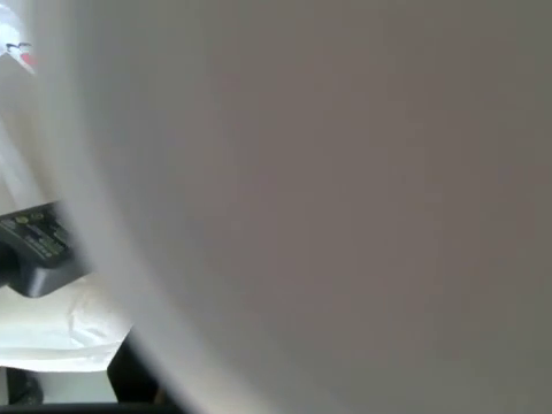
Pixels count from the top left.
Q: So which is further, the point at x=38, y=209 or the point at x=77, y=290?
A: the point at x=77, y=290
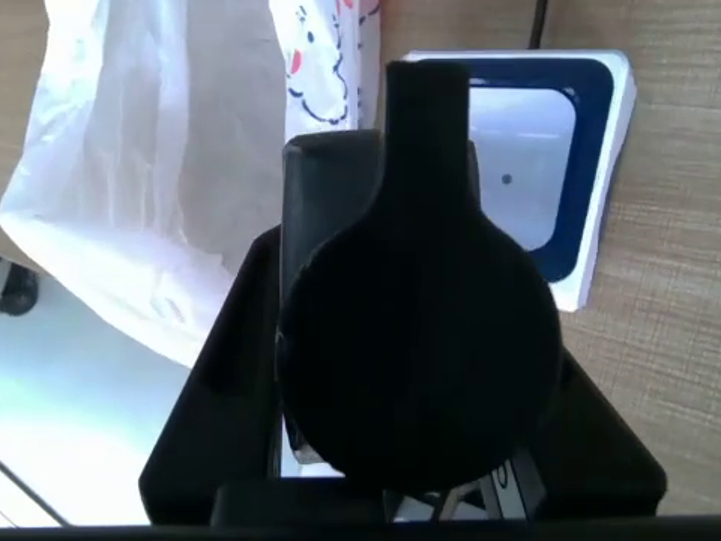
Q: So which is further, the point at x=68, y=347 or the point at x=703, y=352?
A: the point at x=68, y=347
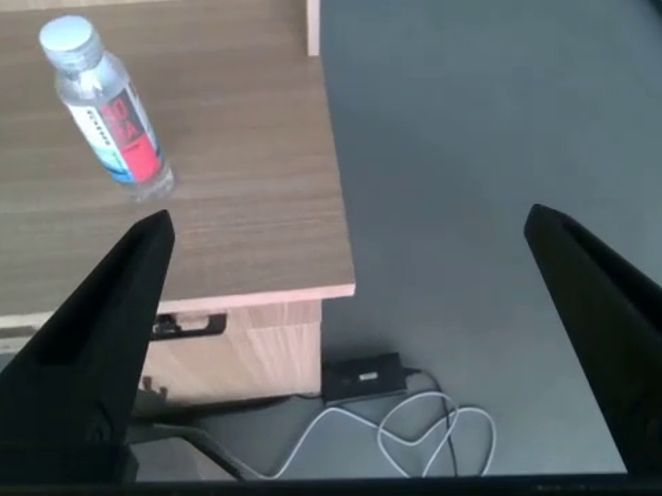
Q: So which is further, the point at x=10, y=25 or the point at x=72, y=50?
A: the point at x=10, y=25
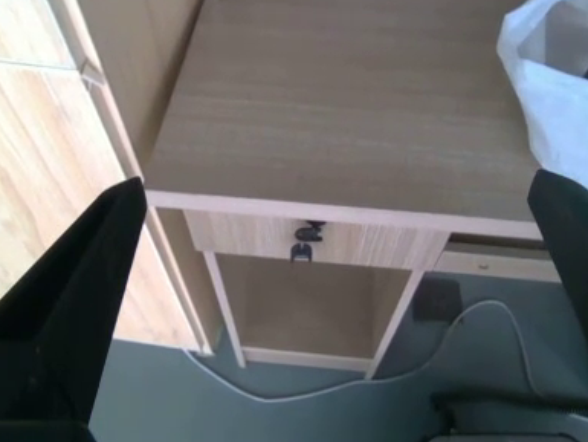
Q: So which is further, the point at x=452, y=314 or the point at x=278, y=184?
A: the point at x=452, y=314
